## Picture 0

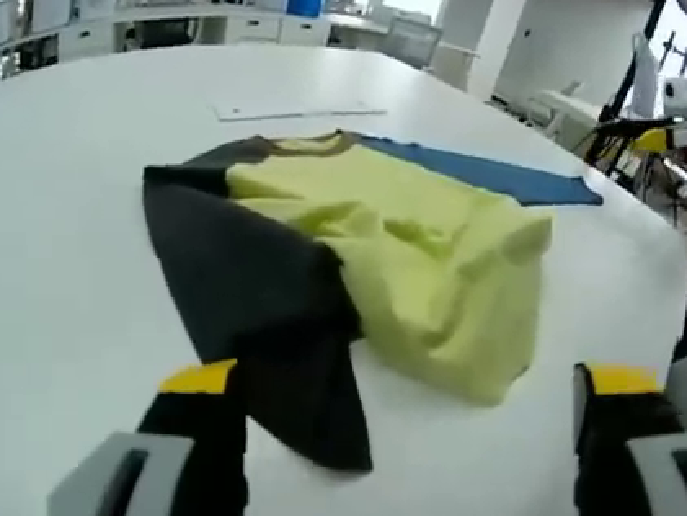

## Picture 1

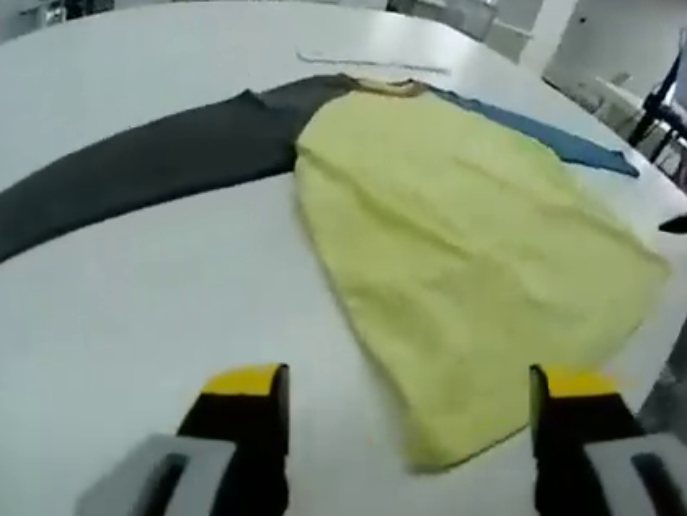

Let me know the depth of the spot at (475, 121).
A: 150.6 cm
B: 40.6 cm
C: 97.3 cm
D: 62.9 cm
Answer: B: 40.6 cm
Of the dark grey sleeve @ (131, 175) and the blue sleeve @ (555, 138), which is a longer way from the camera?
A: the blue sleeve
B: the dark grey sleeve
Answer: A: the blue sleeve
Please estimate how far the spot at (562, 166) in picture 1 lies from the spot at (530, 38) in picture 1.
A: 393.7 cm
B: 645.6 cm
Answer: A: 393.7 cm
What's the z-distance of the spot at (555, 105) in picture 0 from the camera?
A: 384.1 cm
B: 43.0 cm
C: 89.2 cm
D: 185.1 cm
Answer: D: 185.1 cm
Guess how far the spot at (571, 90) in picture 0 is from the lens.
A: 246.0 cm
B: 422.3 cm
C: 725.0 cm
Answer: A: 246.0 cm
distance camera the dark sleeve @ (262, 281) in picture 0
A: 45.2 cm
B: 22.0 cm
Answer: B: 22.0 cm
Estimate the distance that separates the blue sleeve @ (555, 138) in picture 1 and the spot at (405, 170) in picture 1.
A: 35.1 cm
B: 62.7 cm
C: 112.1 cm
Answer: A: 35.1 cm
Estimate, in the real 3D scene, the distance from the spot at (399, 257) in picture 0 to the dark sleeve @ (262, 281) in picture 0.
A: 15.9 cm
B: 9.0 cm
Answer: B: 9.0 cm
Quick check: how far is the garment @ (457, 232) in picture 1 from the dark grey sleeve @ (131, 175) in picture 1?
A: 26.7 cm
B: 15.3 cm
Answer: A: 26.7 cm
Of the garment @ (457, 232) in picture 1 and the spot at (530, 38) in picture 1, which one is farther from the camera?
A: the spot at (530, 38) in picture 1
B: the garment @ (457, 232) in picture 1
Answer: A: the spot at (530, 38) in picture 1
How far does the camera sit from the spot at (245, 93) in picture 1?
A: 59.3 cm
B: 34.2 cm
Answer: B: 34.2 cm
